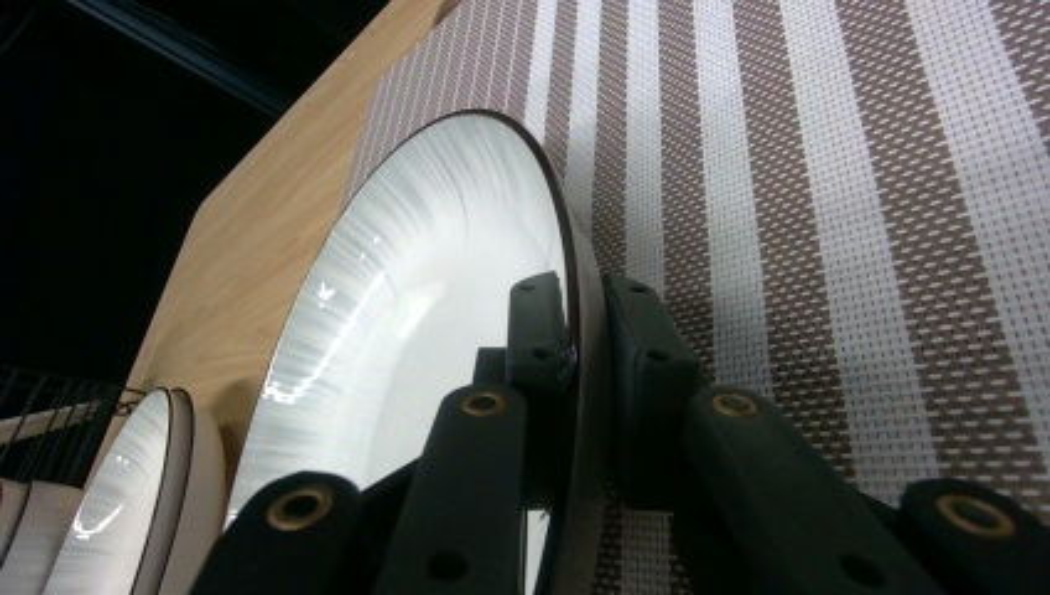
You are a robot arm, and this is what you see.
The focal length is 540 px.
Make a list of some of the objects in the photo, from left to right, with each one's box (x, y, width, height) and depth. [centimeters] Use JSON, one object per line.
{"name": "black wire dish rack", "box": [0, 364, 144, 124], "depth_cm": 45.8}
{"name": "striped woven placemat", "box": [349, 0, 701, 593], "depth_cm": 10.3}

